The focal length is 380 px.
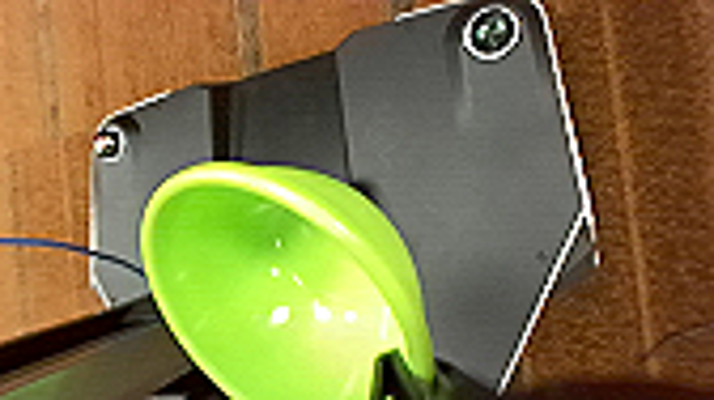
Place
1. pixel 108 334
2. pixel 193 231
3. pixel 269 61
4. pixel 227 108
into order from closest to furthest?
1. pixel 193 231
2. pixel 108 334
3. pixel 227 108
4. pixel 269 61

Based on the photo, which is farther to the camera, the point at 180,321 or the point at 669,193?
the point at 669,193

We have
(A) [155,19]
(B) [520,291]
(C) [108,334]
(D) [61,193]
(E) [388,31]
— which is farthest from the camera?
(D) [61,193]

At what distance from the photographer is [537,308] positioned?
0.36 m

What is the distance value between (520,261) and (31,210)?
1.24m

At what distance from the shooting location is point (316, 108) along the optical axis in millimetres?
497

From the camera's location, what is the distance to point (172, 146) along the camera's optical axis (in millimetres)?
537

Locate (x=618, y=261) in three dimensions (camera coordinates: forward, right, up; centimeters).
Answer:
(58.5, 40.0, -9.4)

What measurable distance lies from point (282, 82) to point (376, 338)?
44.2 cm

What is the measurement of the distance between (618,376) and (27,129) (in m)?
1.45

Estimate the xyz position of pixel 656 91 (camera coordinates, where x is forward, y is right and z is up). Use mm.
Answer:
(566, 444, 160)

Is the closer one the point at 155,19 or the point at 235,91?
the point at 235,91

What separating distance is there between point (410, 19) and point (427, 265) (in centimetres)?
27.6

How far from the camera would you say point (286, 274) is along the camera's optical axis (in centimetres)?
16.5

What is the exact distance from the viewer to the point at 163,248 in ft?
0.46

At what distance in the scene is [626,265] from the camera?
58.1cm

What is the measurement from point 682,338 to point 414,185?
48.4 centimetres

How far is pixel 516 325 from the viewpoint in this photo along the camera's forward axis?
0.37m

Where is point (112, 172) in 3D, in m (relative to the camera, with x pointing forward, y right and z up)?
(0.567, -0.359, 0.041)

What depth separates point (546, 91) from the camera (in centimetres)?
38.3

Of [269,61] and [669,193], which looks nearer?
[669,193]

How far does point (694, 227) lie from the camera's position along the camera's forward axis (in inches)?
21.71

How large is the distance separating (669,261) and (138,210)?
0.77 m
